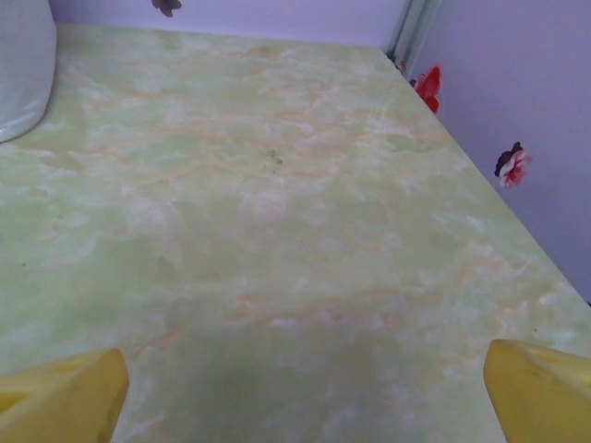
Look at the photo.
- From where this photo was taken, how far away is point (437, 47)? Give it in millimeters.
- approx. 462 mm
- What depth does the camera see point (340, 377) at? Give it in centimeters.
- approx. 17.9 cm
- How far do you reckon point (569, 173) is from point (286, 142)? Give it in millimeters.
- approx. 249 mm
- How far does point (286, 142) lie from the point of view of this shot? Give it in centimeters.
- approx. 29.9 cm
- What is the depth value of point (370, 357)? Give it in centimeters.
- approx. 18.8 cm
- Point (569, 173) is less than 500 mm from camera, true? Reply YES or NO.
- YES
